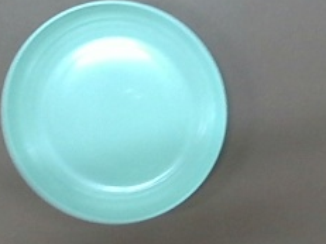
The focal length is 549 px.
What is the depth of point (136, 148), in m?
0.507
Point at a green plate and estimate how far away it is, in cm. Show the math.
Location: (115, 112)
Edges: (0, 112), (227, 112)
Size in the image = 227 - 0 = 227 px
Physical size ~ 20.0 cm
Depth = focal length * physical size / size in the image = 549 * 20.0 / 227 = 48.4 cm
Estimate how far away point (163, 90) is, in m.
0.498
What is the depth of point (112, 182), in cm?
51.1
